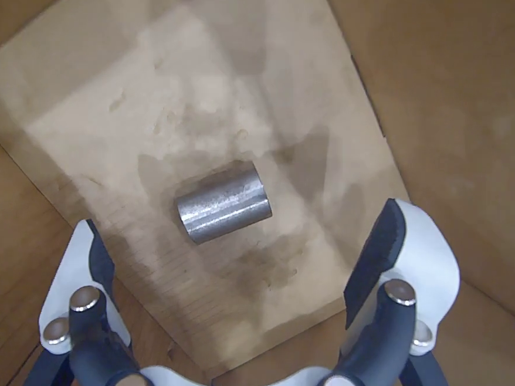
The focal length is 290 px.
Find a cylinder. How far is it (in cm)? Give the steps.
Position in the image: (222, 207)
Opposite edges: (181, 220), (263, 187)
Span in the image = √((263 − 181)² + (220 − 187)²) = 88 px
Real span ≈ 5.1 cm
Depth = focal length × real span ÷ span in the image = 290 × 5.1 ÷ 88 = 16.8 cm
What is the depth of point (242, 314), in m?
0.229
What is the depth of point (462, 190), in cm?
14.9
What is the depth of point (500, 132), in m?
0.105
